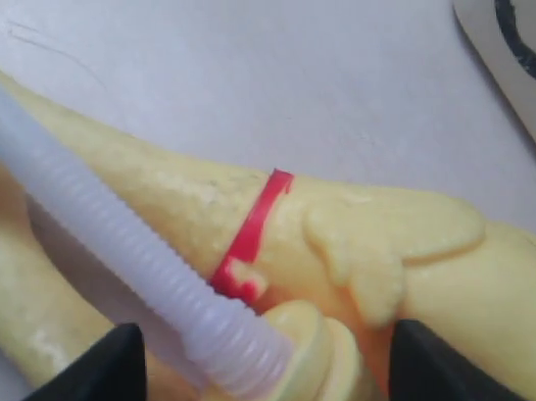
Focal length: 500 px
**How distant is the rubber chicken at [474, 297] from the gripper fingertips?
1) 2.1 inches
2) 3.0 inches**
1

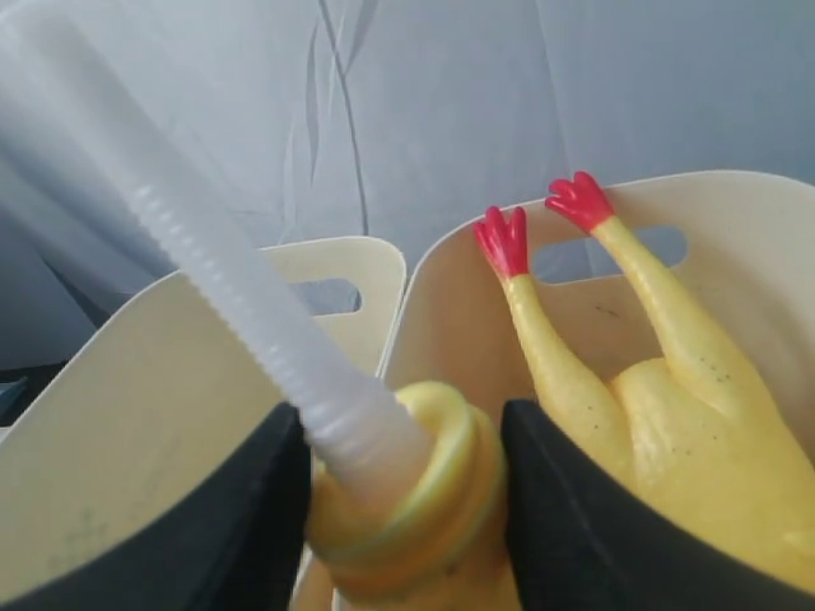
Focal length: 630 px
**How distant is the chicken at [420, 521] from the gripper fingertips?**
1.0 inches

